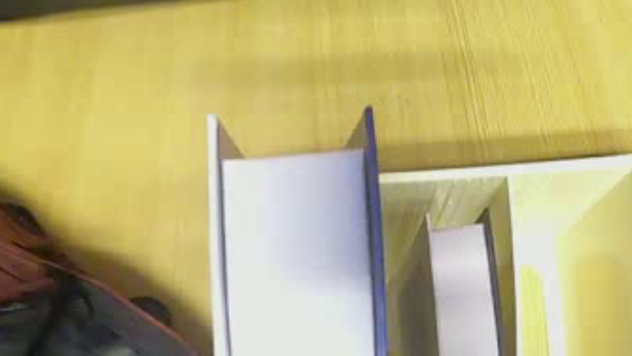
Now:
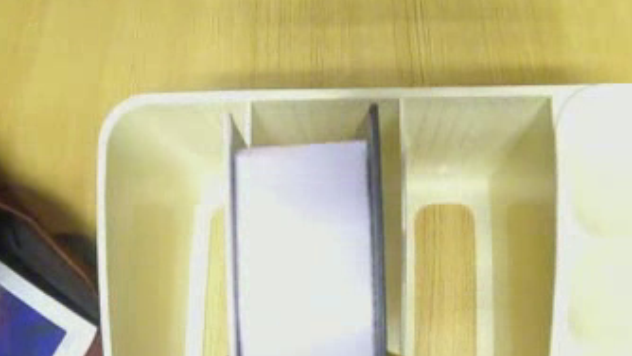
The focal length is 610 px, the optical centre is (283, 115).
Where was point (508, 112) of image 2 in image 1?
[597, 178]
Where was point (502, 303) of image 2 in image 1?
[574, 348]
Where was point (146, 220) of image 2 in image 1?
hidden
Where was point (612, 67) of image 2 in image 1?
out of view
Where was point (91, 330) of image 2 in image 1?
out of view
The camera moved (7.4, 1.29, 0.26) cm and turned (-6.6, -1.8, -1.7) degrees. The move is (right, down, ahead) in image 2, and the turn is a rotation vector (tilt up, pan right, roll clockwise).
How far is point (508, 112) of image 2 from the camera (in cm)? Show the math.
Match in image 1: (597, 178)
Lens distortion: too large to triangulate
Depth ≈ 33.2 cm
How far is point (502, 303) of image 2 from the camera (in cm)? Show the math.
Match in image 1: (574, 348)
Lens distortion: too large to triangulate
Depth ≈ 43.5 cm
